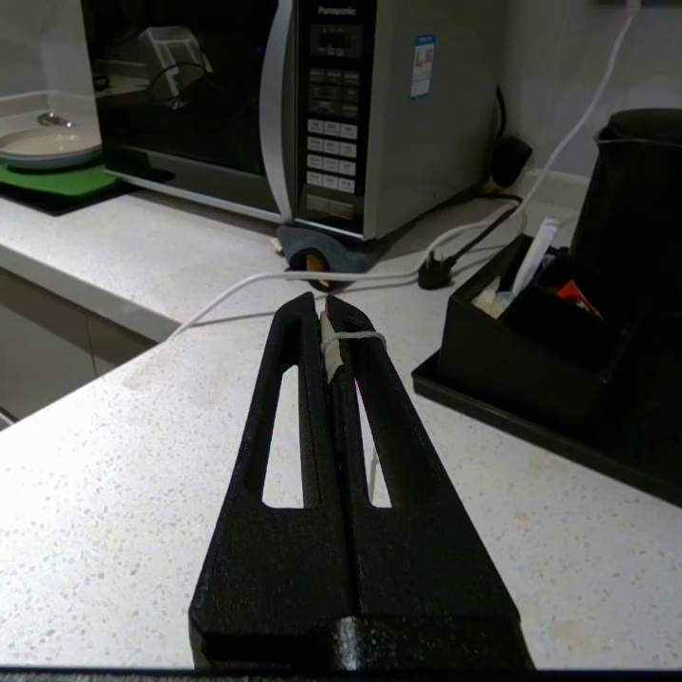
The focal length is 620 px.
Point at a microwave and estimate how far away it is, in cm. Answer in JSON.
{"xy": [297, 110], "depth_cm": 68.0}
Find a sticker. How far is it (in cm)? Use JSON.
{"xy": [423, 45], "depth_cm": 65.8}
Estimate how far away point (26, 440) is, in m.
0.471
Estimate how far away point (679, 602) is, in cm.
34.6
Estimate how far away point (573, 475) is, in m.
0.432
